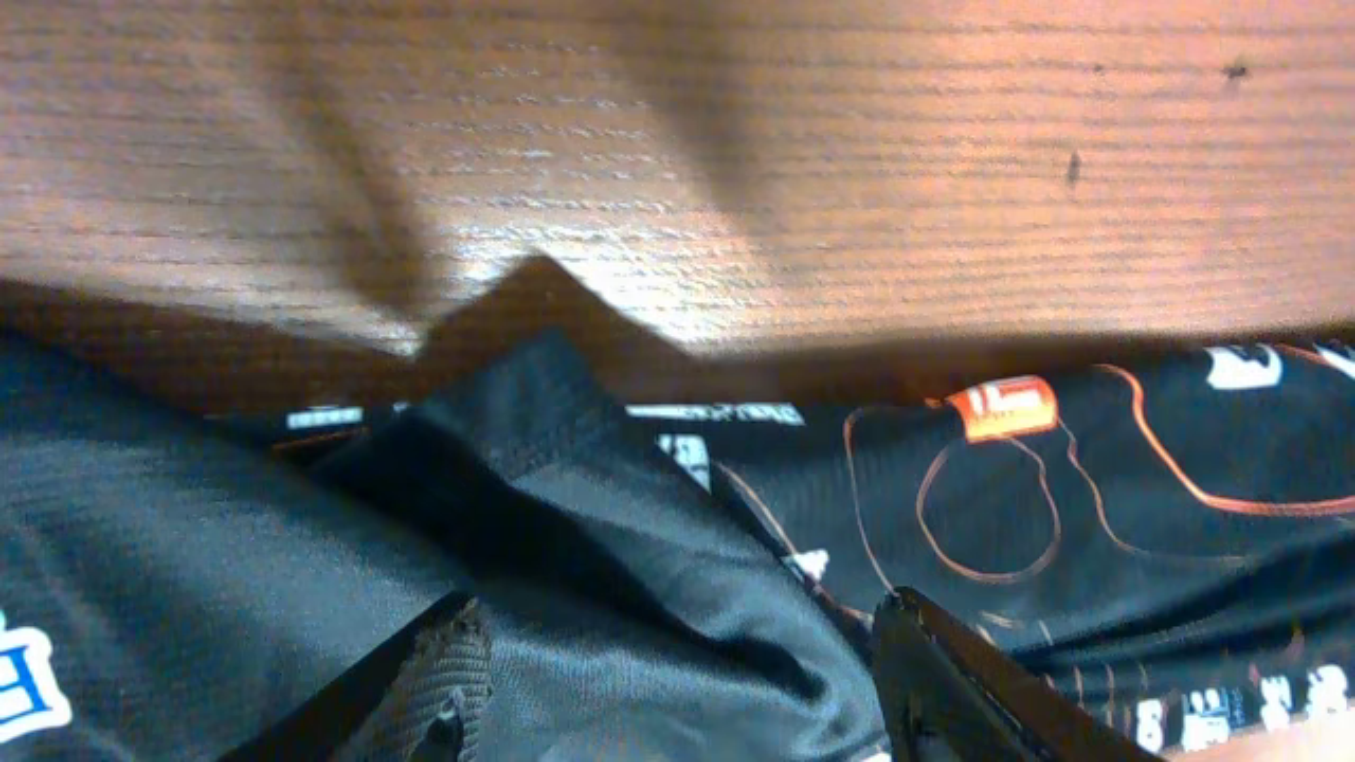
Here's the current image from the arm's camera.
will need to grip the small label @ 1008,409, how wide is it
Reply in plain English. The real width of the small label @ 1008,409 is roughly 1.2 cm.
